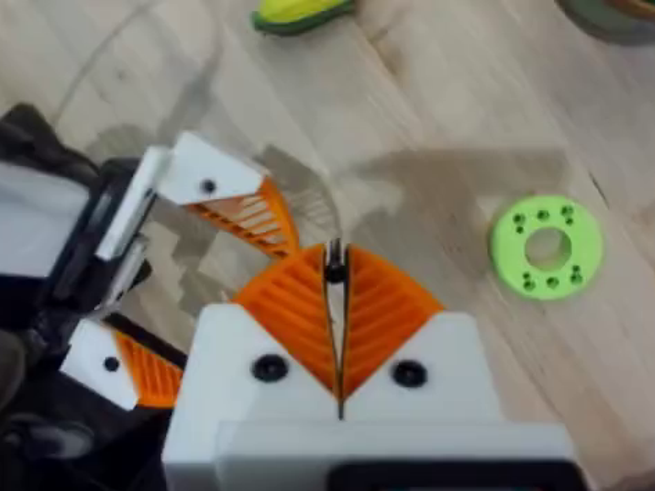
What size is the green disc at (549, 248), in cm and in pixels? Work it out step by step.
Actual span ≈ 8.9 cm
Edge pixels: (490, 248), (601, 248)
Apparent span = 601 − 490 = 111 px
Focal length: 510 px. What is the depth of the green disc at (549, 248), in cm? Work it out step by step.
Distance from the camera = focal length × actual span ÷ apparent span = 510 × 8.9 ÷ 111 = 40.9 cm
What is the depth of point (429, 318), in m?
0.141
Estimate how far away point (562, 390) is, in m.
0.459
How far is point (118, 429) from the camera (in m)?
1.509
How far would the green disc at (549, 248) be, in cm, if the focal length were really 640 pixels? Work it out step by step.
Distance from the camera = focal length × actual span ÷ apparent span = 640 × 8.9 ÷ 111 = 51.3 cm
